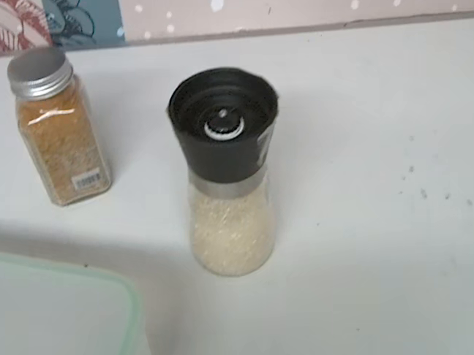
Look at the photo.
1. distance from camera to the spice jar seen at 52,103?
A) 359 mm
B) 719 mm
A)
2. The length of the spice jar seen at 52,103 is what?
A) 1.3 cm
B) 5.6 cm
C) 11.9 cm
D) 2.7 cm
C)
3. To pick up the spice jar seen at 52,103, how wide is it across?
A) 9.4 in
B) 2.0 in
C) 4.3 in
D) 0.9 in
B)
